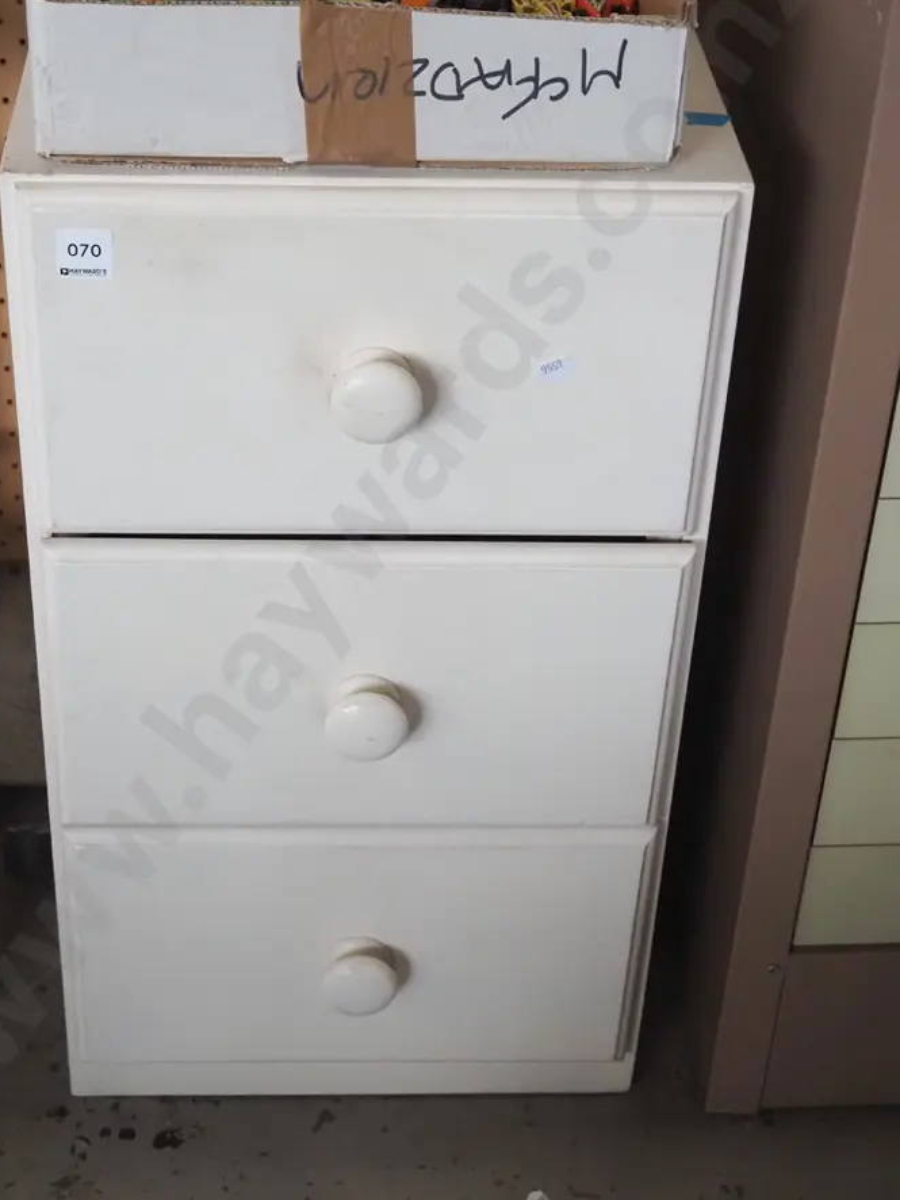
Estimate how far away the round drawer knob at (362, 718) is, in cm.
152.0
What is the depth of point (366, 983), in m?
1.641
